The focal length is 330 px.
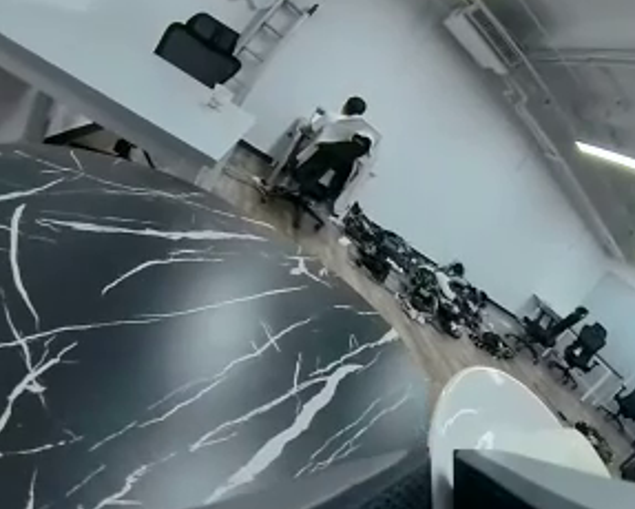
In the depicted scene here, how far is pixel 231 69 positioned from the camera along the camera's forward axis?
2006 mm

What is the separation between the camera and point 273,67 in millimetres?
3816

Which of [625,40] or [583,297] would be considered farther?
[583,297]

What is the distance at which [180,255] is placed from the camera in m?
0.477

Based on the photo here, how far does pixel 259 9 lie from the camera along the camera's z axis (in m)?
3.441

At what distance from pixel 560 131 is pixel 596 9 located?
2176mm

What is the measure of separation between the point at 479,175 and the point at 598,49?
2.442m

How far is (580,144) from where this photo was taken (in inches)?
129.64

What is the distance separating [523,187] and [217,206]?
537.4 centimetres

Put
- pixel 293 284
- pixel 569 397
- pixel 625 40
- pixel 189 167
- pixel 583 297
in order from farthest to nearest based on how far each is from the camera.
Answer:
pixel 583 297, pixel 569 397, pixel 625 40, pixel 189 167, pixel 293 284

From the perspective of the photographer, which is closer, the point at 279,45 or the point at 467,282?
the point at 279,45

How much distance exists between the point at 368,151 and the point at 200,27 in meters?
1.480

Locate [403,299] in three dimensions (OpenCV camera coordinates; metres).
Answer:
(0.790, 0.423, 3.061)

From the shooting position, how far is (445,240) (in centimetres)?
495.8

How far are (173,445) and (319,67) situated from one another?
4.289m

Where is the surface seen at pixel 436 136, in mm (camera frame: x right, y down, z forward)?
(1530, -1657, 4285)

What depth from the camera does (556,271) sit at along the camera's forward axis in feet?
16.473

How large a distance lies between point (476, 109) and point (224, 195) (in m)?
3.557

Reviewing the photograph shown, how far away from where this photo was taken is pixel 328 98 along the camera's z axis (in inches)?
157.63

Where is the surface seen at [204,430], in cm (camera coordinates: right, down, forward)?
(-10.3, 14.4, 27.4)

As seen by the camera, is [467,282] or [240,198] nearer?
[240,198]

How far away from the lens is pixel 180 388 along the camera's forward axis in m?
0.300

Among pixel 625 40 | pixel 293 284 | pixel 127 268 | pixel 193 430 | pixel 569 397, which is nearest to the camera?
pixel 193 430
